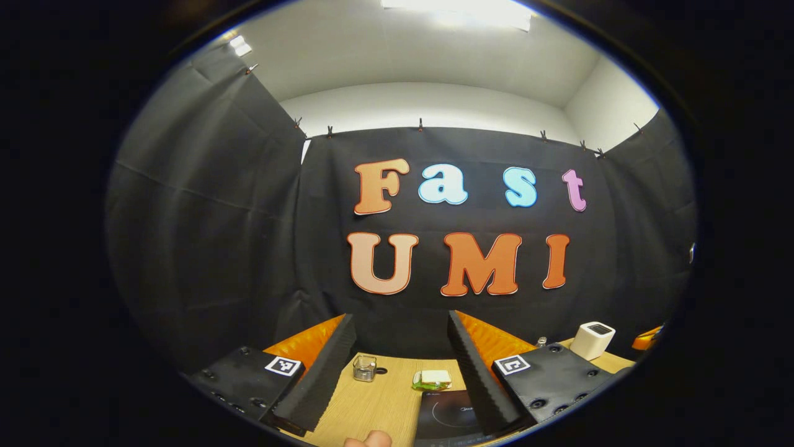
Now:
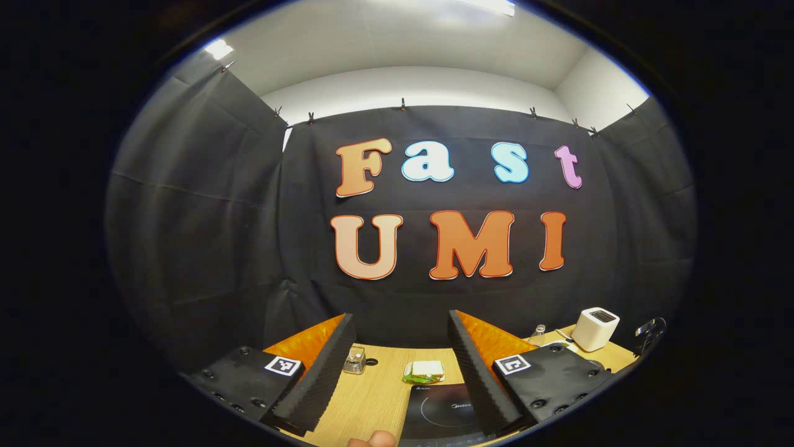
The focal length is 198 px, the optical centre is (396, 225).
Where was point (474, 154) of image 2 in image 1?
[487, 179]
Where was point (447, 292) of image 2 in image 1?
[456, 308]
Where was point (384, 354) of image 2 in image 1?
[394, 363]
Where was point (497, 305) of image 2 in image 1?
[501, 321]
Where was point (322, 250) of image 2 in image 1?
[336, 264]
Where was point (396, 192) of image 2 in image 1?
[412, 213]
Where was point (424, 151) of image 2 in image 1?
[440, 174]
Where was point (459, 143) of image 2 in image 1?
[473, 167]
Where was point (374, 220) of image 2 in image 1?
[391, 238]
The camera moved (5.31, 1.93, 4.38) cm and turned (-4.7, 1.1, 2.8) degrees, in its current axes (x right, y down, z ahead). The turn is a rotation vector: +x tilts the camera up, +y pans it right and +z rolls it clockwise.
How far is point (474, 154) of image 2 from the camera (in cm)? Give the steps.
Same point in image 1: (487, 179)
Lens distortion: too large to triangulate
Depth by eye ≈ 82.5 cm
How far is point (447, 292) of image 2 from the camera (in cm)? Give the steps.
Same point in image 1: (456, 308)
Lens distortion: too large to triangulate
Depth by eye ≈ 78.2 cm
